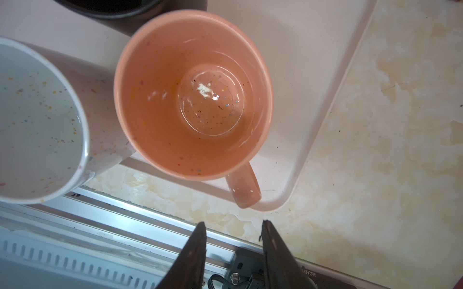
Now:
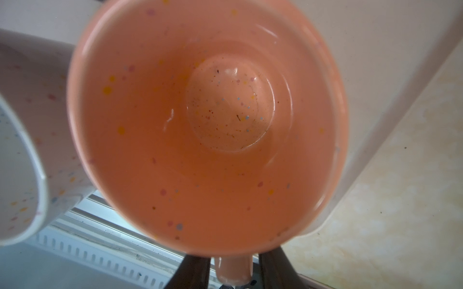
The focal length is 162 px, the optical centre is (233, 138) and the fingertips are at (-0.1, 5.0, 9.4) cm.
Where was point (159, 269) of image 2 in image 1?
[150, 268]
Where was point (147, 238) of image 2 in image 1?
[140, 237]
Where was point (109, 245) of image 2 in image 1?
[101, 248]
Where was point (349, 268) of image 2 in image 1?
[318, 239]
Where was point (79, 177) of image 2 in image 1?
[106, 146]
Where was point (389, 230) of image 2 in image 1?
[342, 199]
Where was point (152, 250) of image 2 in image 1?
[144, 249]
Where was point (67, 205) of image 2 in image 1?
[95, 168]
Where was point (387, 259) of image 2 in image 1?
[345, 226]
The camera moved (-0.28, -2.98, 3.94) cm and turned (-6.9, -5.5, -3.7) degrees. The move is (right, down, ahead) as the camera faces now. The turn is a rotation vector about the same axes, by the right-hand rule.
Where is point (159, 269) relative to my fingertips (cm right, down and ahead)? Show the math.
In image 1: (150, 268)
Lens distortion: small
Corrected for the turn = (150, 268) rotated by (6.9, 5.5, 3.7) degrees = (168, 230)
Shift in y = 230 - 269 = -39 px
Pixels from centre = 230 - 138 = 92 px
Depth = (focal length · move down - pixels from centre · move ahead) / shift = (162 · (-2.98) - 92 · 3.94) / (-39) = (-482.76 - 362.48) / (-39) = -845.24 / (-39) = 21.7 cm
Right of the camera ≈ -10.0 cm
Down from the camera ≈ 16.5 cm
Offset = (right, down, depth) - fingertips = (-10.0, 16.5, 21.7) - (-0.1, 5.0, 9.4) = (-9.9, 11.5, 12.3) cm
Between the fingers? no
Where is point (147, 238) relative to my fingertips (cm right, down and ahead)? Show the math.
In image 1: (140, 237)
Lens distortion: small
Corrected for the turn = (140, 237) rotated by (6.9, 5.5, 3.7) degrees = (159, 203)
Shift in y = 203 - 238 = -35 px
Pixels from centre = 203 - 138 = 65 px
Depth = (focal length · move down - pixels from centre · move ahead) / shift = (162 · (-2.98) - 65 · 3.94) / (-35) = (-482.76 - 256.1) / (-35) = -738.86 / (-35) = 21.1 cm
Right of the camera ≈ -11.2 cm
Down from the camera ≈ 12.3 cm
Offset = (right, down, depth) - fingertips = (-11.2, 12.3, 21.1) - (-0.1, 5.0, 9.4) = (-11.1, 7.3, 11.7) cm
Between the fingers? no
